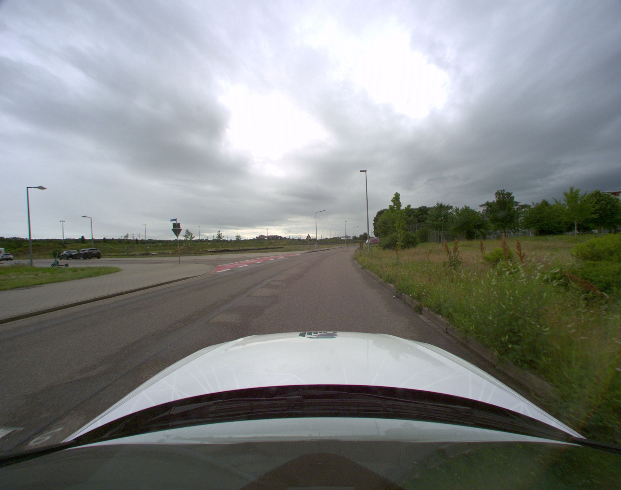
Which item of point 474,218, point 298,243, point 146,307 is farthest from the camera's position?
point 474,218

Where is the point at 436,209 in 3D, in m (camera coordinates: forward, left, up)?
(26.90, -14.04, 3.86)

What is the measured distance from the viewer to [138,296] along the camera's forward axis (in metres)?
6.65

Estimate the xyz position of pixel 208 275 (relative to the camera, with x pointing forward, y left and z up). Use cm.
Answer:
(1067, 488, -146)

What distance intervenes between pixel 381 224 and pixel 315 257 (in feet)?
114

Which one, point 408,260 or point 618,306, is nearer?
point 618,306

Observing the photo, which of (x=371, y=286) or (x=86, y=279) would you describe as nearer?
(x=371, y=286)

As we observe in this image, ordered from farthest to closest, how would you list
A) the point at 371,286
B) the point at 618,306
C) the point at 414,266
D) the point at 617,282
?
the point at 414,266 → the point at 371,286 → the point at 617,282 → the point at 618,306

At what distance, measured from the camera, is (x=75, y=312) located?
5.12 metres

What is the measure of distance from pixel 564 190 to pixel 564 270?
38.2m

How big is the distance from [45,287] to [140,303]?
5.16 metres

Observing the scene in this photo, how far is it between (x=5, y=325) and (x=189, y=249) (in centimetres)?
3923

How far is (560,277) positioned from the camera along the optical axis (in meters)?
4.32

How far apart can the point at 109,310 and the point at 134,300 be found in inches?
36.7

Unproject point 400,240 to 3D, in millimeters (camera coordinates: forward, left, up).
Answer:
(20592, -7601, 300)

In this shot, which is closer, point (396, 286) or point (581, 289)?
point (581, 289)

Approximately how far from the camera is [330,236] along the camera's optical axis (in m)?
69.9

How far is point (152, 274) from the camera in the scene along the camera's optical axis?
11.3m

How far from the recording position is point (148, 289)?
7.58m

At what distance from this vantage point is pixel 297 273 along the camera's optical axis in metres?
10.9

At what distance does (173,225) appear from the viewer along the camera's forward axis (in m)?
19.4

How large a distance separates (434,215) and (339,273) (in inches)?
797

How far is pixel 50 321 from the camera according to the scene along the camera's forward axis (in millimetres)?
4543
